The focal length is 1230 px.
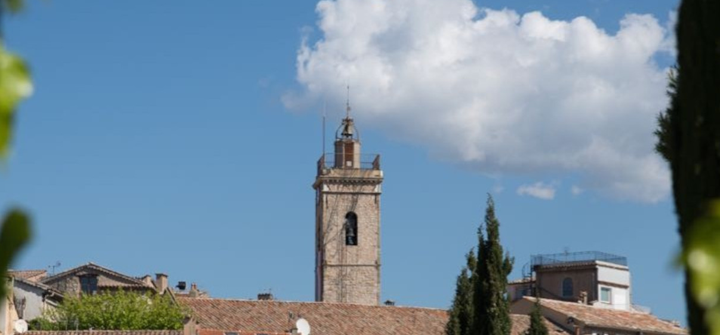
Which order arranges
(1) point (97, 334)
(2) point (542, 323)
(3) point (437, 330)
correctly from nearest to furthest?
1. (2) point (542, 323)
2. (1) point (97, 334)
3. (3) point (437, 330)

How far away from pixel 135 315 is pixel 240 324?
10.3 meters

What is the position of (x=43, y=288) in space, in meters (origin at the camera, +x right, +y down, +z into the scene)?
(-19.94, 7.60, 76.96)

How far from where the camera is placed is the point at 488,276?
29617 millimetres

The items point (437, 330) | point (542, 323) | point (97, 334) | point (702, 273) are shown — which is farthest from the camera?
point (437, 330)

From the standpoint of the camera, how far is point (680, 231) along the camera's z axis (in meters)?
5.58

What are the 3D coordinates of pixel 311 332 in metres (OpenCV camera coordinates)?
(-2.55, 8.62, 63.90)

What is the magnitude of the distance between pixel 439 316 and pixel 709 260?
66715 millimetres

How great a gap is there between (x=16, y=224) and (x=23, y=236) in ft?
0.11

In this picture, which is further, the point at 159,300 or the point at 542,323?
the point at 159,300

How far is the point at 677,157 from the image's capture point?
571 cm

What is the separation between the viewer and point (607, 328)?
72.0 meters

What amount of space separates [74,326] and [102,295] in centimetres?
479

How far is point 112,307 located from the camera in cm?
7344

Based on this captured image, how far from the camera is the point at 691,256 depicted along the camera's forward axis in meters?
2.48

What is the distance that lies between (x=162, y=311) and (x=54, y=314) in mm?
6621

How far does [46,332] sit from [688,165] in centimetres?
5427

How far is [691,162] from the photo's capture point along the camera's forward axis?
17.8 feet

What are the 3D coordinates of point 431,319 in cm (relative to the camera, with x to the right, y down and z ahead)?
(401, 849, 6817)

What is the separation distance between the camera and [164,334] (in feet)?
185

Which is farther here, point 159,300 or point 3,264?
point 159,300

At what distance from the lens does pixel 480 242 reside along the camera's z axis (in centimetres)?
2970
